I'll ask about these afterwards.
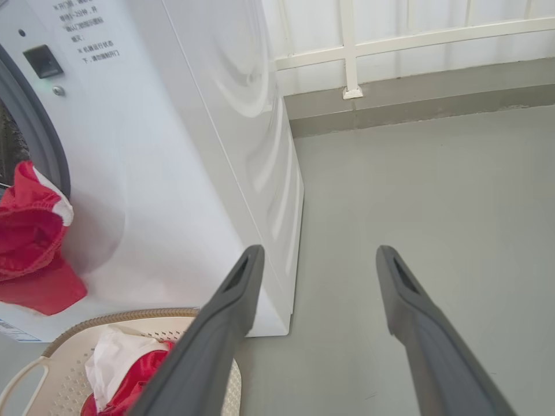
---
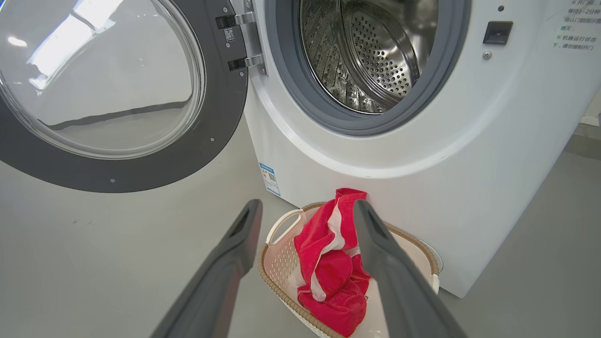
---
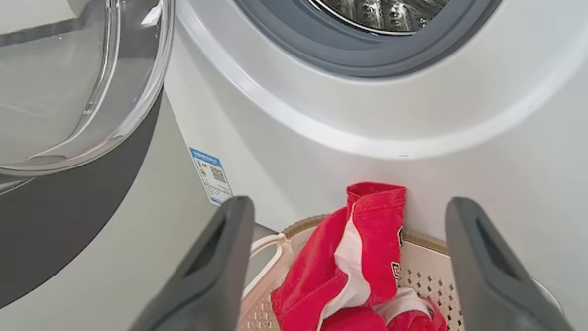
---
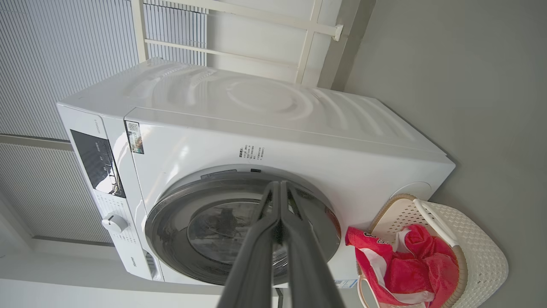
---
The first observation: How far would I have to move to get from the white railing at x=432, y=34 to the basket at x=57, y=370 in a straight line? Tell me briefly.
I'd say 1.249 metres.
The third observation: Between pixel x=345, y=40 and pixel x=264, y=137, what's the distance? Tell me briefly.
0.166 metres or so.
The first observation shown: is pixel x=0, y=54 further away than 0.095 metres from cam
Yes
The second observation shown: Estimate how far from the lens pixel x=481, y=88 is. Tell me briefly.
Roughly 0.261 metres.
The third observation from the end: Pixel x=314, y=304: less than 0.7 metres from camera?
Yes
